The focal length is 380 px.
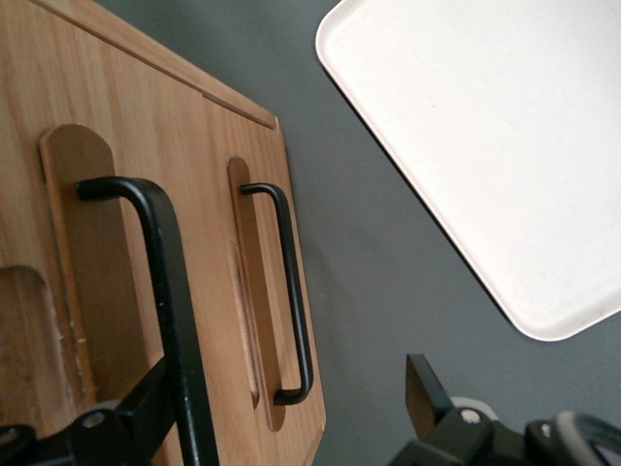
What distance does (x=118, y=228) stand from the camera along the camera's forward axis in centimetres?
16.2

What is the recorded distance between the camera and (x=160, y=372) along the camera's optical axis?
0.13 meters

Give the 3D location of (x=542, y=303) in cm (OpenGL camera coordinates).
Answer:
(21.9, -6.7, -35.6)

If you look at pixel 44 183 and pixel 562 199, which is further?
pixel 562 199

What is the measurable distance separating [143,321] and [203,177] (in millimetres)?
103

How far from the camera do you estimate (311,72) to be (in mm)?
390

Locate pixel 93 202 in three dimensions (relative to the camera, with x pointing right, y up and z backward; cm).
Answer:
(-9.0, 1.3, -15.0)

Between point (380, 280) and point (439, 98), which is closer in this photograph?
point (439, 98)

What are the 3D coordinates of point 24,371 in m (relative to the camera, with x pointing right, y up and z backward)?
(-0.094, -0.044, -0.119)

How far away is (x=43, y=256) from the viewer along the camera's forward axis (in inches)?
5.10

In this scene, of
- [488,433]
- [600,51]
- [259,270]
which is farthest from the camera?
[600,51]

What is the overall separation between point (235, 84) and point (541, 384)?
44.4 centimetres

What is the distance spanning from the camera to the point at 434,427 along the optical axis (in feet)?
0.33

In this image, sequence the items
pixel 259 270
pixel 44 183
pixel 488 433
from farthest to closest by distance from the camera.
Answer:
1. pixel 259 270
2. pixel 44 183
3. pixel 488 433

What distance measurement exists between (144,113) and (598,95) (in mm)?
369

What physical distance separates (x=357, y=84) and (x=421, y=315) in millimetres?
245

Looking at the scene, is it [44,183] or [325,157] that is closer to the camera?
[44,183]

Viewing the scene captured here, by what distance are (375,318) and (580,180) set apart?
0.23 meters

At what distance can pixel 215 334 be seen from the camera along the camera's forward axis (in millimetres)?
224

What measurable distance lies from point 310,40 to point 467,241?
0.26m

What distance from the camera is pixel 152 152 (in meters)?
0.19

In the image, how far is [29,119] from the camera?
13.3cm

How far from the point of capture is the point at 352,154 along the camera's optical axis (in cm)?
38.9
